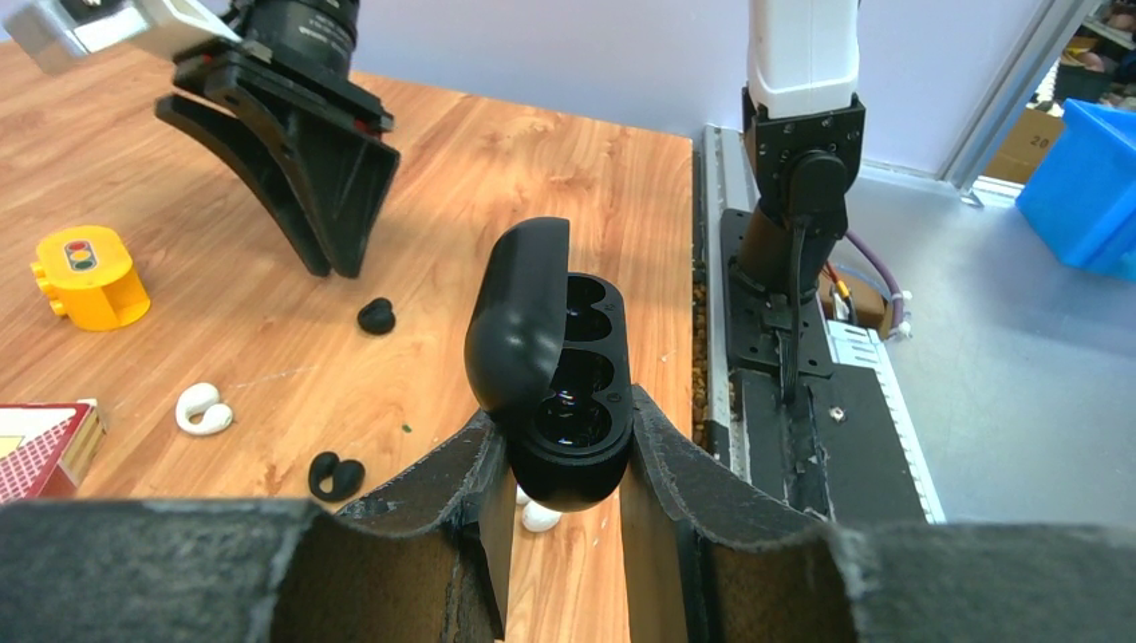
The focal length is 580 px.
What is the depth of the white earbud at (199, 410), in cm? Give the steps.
Real size ≈ 2.8 cm
Edges: (185, 389), (216, 434)
Apparent size = sqrt((216 - 185)^2 + (434 - 389)^2) = 55 px
Distance from the camera = focal length * real size / apparent size = 580 * 2.8 / 55 = 29.5 cm
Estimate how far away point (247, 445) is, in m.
0.285
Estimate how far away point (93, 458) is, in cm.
26.7
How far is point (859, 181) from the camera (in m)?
0.634
